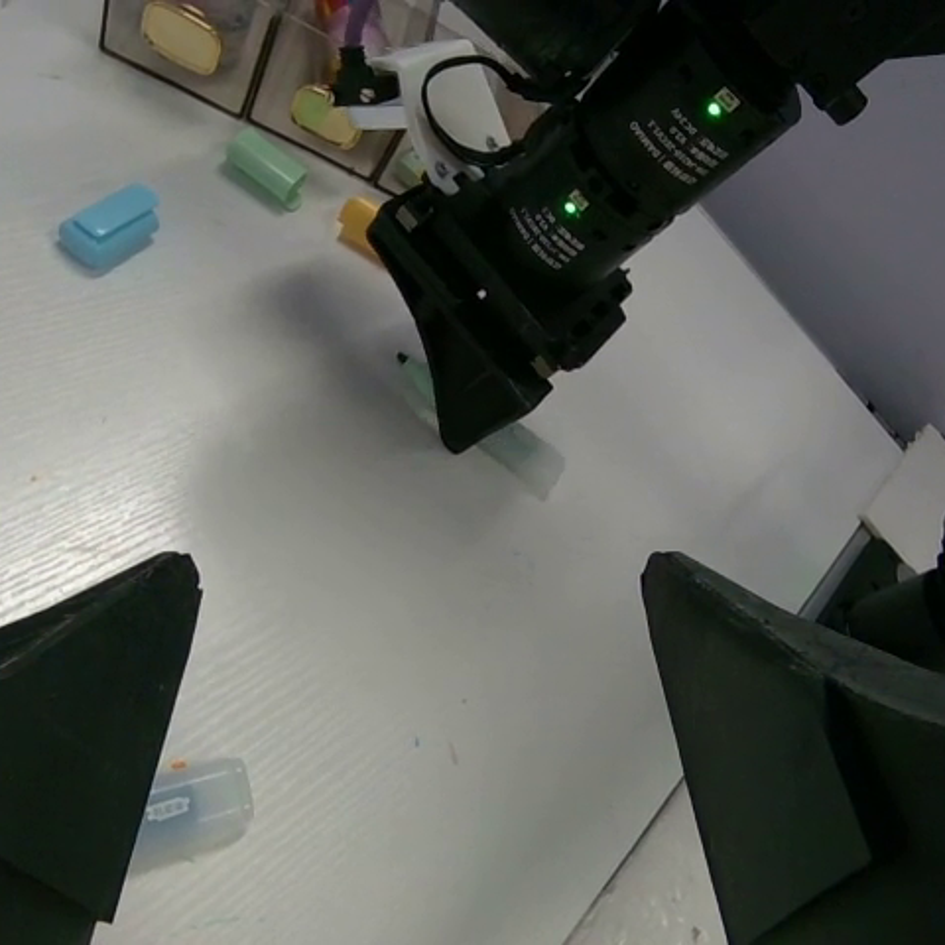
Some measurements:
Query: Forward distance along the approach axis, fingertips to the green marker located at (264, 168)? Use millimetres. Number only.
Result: 289
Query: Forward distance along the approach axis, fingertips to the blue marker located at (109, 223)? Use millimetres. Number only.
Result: 209
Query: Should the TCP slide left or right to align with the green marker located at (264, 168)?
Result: left
